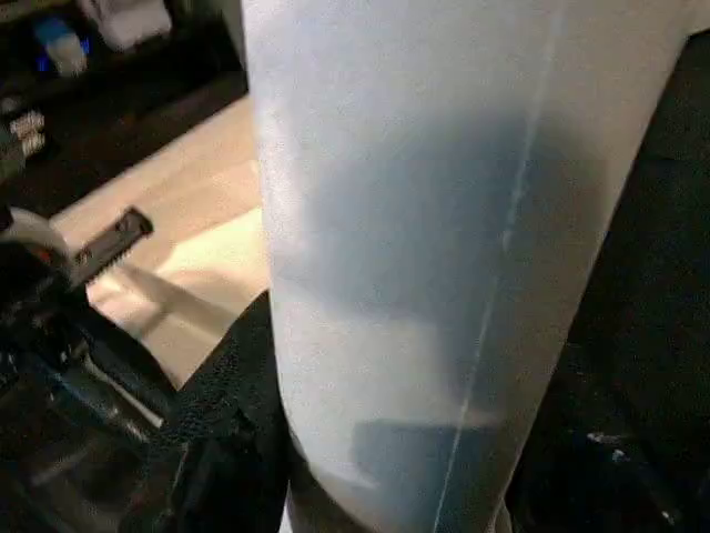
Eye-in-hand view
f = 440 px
Of point (330, 31) and point (330, 515), nearest the camera position is point (330, 31).
The depth at the leg at (444, 222) is 4.7 cm.
Of point (95, 374) and point (214, 428), the camera is closer to point (214, 428).
The z-distance from the camera to point (627, 494) is 5.8 cm.
The straight-line distance between the leg at (444, 222) and point (281, 52) is 2.5 cm.
Measured from the camera, point (487, 259) is 4.8 cm away.
The real-world distance between point (95, 374) and point (487, 259) is approximately 19.9 cm.
